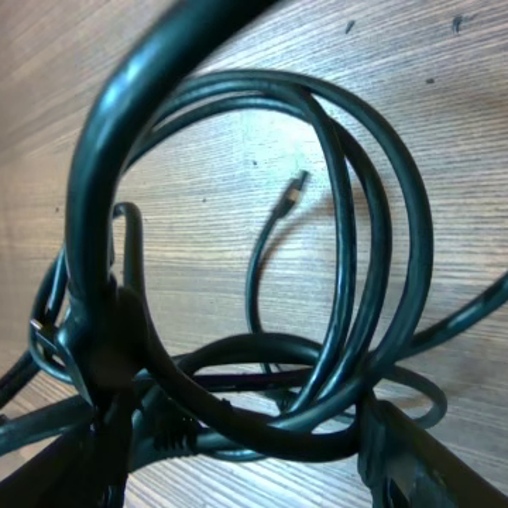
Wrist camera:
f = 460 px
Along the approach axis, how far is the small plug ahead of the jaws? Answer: about 18.4 cm
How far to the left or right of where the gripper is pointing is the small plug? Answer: 2.2 cm to the right
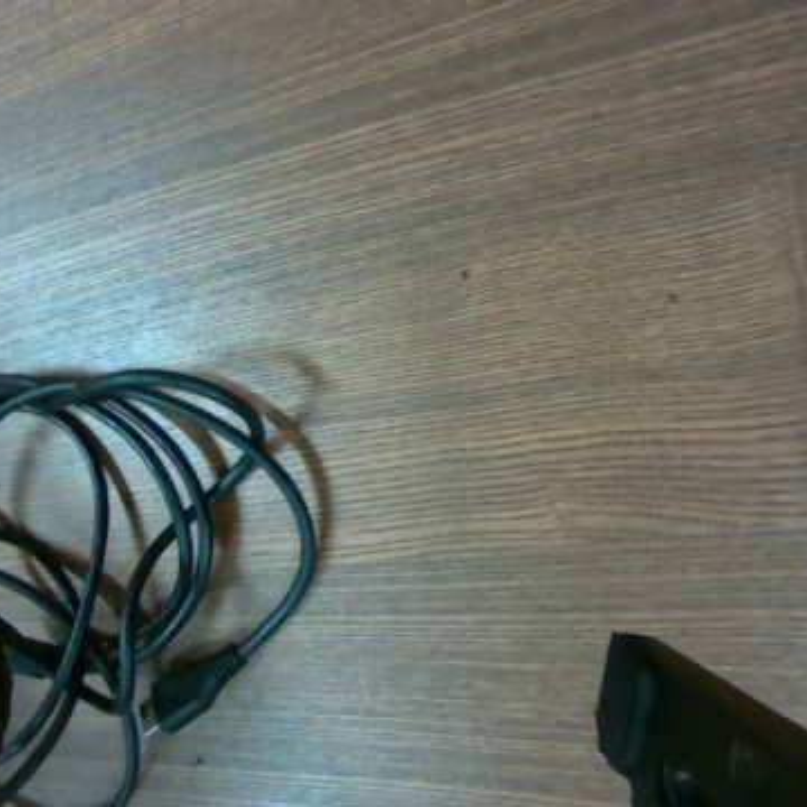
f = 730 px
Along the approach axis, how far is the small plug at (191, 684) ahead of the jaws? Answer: about 14.7 cm
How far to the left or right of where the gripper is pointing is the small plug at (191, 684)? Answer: 5.1 cm to the left
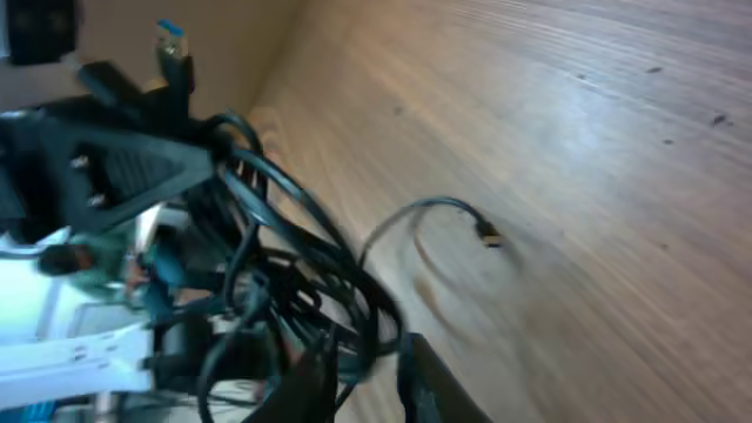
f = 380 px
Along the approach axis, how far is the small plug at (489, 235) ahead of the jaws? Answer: about 21.1 cm
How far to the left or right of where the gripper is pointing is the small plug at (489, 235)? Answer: 9.7 cm to the right
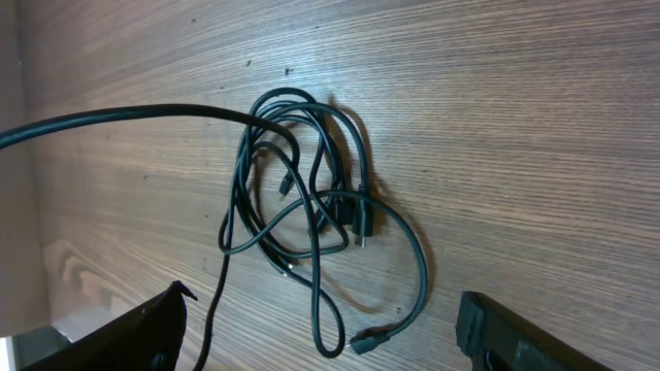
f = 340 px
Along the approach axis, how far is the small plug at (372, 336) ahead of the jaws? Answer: about 13.7 cm
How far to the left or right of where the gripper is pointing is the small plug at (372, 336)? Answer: 3.9 cm to the right
